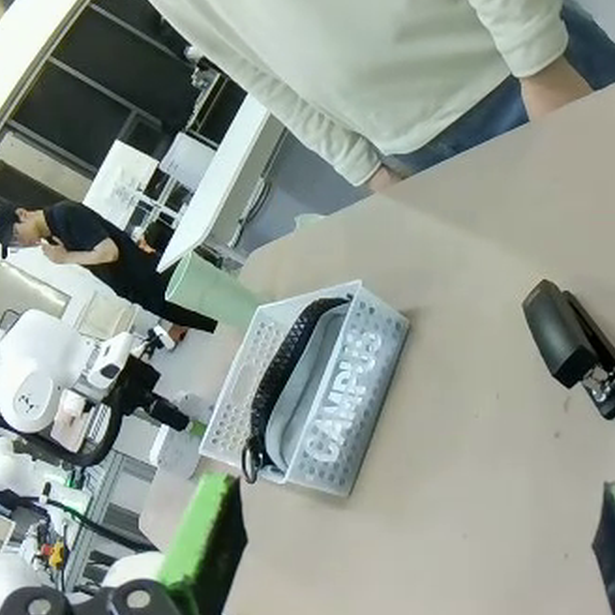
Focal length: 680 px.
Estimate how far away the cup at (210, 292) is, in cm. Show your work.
True size ≈ 7.8 cm
Edges: (199, 312), (224, 270)
Size in pixels = √((224 − 199)² + (312 − 270)²) = 49 px
Depth = focal length × true size / size in pixels = 680 × 7.8 / 49 = 108.2 cm
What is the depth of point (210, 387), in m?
1.200
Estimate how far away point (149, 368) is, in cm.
101.1
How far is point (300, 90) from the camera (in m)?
0.829
